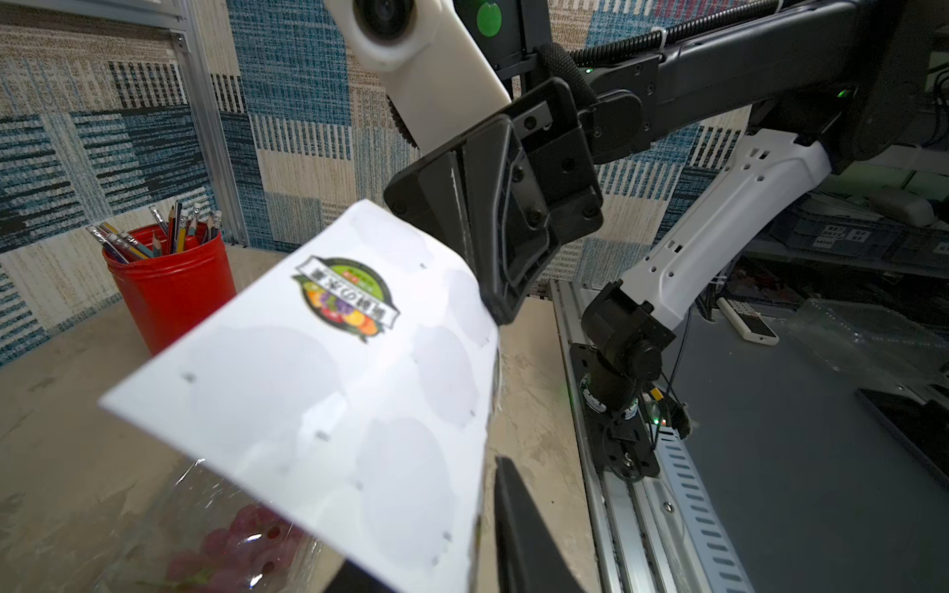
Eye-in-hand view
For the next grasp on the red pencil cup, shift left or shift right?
left

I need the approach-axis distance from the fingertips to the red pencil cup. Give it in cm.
26.7 centimetres

